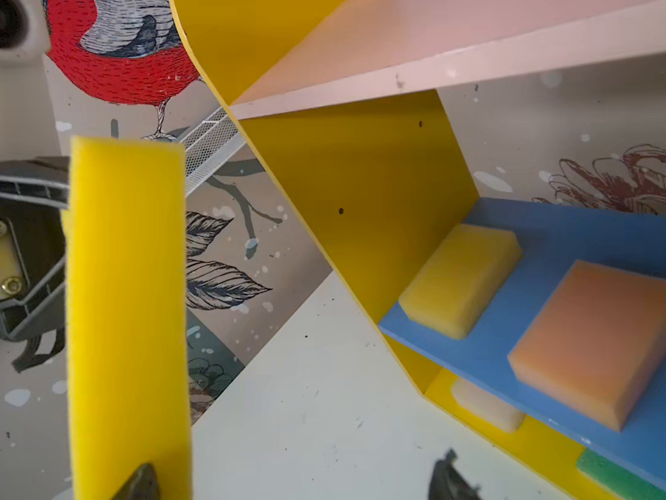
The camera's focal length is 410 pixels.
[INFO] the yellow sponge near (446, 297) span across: 2.8 inches
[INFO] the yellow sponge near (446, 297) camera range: 15.2 inches
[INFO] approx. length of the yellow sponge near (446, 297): 4.5 inches
